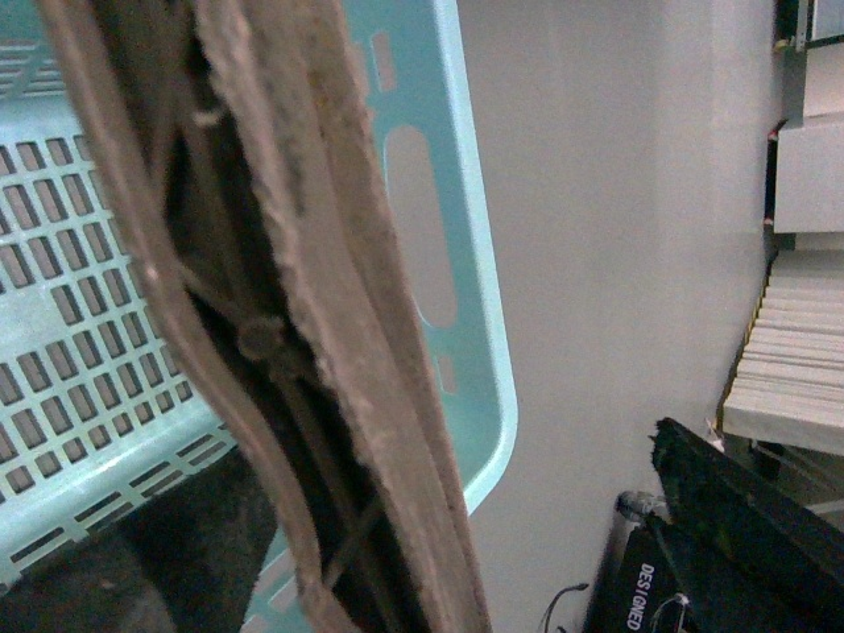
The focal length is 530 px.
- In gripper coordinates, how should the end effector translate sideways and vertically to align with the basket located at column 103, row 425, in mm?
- left 194 millimetres, then down 135 millimetres
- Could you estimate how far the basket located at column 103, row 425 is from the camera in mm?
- 305 millimetres
